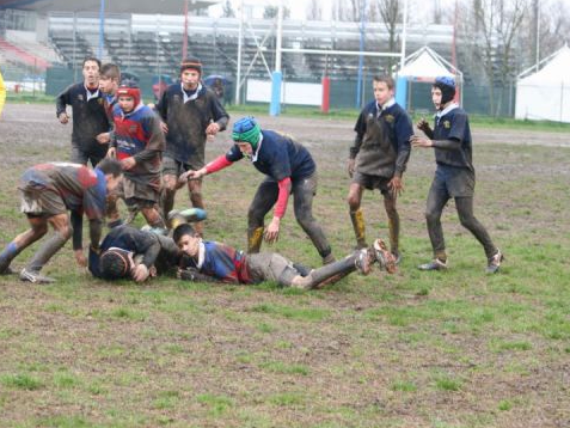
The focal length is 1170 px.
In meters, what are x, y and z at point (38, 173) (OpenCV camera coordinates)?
(-2.02, -0.33, 9.60)

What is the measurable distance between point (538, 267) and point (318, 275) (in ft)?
9.44

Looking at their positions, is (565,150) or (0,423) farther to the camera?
(565,150)

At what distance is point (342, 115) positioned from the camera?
170 ft

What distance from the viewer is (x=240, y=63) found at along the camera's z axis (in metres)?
58.4

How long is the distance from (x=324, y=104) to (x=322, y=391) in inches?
1931

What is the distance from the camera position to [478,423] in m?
6.38

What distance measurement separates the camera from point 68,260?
36.8 ft

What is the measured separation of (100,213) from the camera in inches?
375

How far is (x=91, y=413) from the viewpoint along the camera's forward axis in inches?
246

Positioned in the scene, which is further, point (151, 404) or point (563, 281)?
point (563, 281)

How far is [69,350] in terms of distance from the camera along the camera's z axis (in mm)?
7539

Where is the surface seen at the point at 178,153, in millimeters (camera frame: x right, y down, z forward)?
(-1176, -667, 12921)

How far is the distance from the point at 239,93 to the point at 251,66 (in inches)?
87.7

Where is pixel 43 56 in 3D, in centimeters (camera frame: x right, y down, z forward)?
(-1506, -981, 7288)

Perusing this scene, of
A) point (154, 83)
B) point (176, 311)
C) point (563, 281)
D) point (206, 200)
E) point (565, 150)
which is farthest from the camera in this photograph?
point (154, 83)

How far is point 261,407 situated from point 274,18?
58026 millimetres

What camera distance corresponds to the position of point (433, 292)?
33.6ft

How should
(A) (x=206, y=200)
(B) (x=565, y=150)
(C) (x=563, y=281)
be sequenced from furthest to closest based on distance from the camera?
(B) (x=565, y=150) > (A) (x=206, y=200) > (C) (x=563, y=281)

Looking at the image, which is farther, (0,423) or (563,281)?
(563,281)

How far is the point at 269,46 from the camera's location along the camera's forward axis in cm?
6340

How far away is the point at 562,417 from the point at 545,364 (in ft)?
3.99

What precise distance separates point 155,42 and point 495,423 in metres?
58.3
